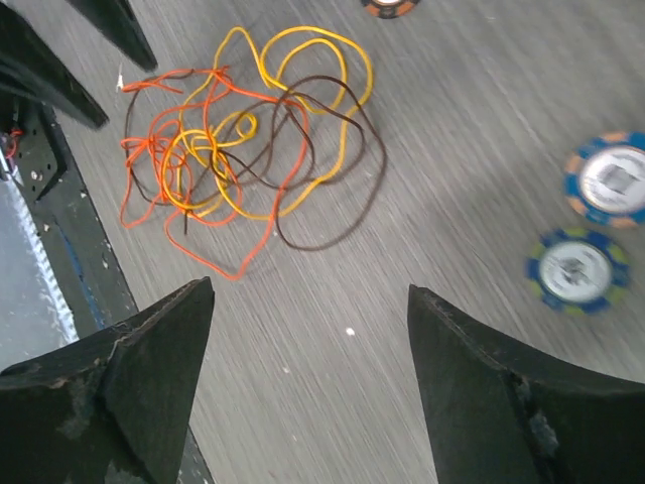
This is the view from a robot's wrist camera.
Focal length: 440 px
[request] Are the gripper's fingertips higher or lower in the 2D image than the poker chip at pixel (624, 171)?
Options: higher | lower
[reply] lower
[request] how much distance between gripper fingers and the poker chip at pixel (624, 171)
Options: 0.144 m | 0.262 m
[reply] 0.144 m
